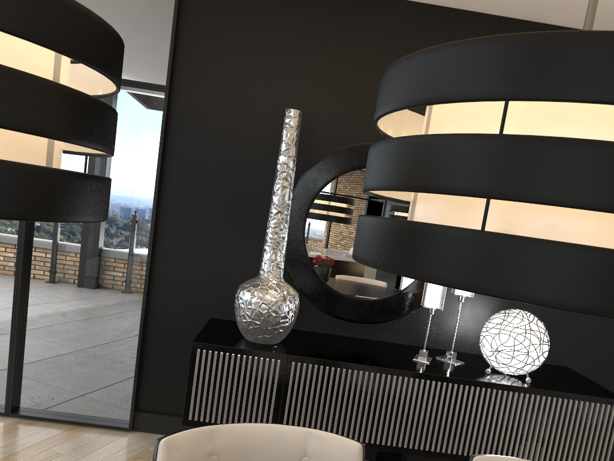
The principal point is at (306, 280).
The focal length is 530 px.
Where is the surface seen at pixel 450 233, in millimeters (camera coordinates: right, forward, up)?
(153, 565, 51)

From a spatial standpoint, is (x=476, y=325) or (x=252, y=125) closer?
(x=252, y=125)

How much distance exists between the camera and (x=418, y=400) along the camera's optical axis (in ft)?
8.78

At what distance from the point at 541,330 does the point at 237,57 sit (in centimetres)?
223

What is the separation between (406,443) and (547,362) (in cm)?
120

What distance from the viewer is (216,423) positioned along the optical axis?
8.76 feet

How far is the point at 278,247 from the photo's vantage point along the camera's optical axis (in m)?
2.73

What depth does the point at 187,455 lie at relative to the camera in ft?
4.91

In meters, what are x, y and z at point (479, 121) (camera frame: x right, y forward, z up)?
(0.20, 0.62, 0.19)

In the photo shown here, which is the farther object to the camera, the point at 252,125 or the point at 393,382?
the point at 252,125

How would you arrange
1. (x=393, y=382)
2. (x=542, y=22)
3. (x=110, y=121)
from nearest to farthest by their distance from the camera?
(x=110, y=121)
(x=393, y=382)
(x=542, y=22)

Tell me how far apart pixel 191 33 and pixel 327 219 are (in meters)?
1.29

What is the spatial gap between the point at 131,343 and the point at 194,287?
0.52 m

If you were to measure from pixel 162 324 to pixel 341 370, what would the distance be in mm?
1197

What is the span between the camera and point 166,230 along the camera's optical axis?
3125 millimetres

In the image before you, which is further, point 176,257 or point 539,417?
point 176,257

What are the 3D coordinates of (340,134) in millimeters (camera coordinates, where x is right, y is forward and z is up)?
(194, 3080, 852)

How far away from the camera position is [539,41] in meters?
0.51

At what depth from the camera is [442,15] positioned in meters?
3.01

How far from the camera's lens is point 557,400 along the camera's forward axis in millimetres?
2700

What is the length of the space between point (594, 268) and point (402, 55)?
2848 millimetres

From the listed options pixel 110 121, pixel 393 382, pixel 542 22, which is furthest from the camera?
pixel 542 22

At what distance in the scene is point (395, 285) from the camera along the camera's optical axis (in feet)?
10.5
